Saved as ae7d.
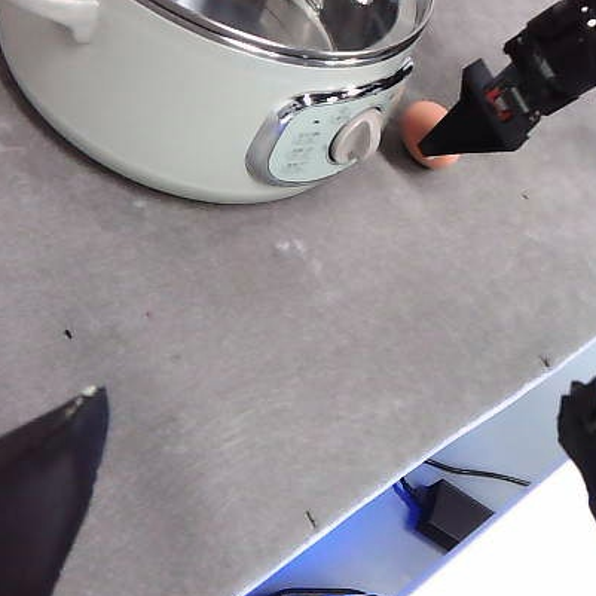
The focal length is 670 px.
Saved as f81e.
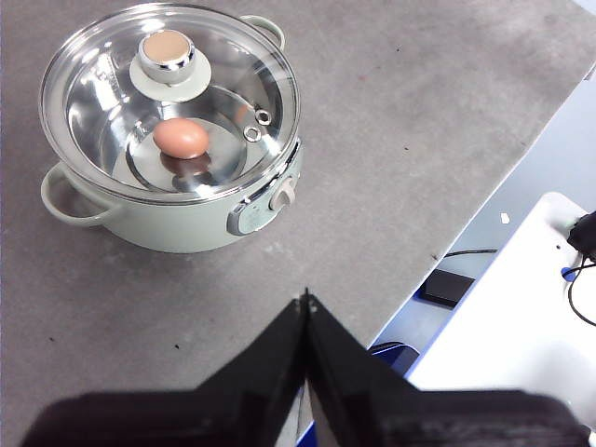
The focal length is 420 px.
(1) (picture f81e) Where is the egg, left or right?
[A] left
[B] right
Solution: A
